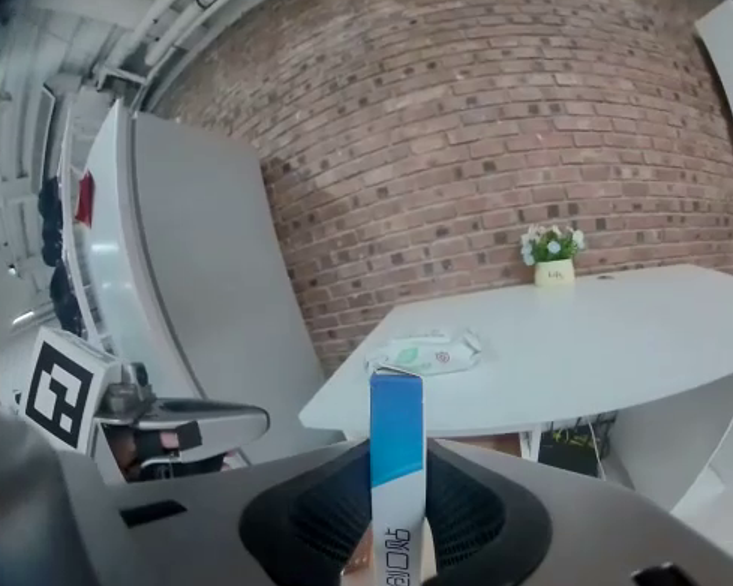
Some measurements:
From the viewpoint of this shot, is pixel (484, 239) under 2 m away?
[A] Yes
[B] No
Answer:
[A]
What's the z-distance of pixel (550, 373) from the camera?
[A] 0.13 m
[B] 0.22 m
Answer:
[B]
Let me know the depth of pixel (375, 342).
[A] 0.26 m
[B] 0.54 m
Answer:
[B]
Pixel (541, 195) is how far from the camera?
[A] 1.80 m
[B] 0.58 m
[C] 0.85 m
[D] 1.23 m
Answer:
[B]
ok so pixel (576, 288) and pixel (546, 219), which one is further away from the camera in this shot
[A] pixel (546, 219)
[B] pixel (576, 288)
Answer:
[A]
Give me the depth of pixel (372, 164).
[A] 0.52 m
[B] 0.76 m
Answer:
[B]
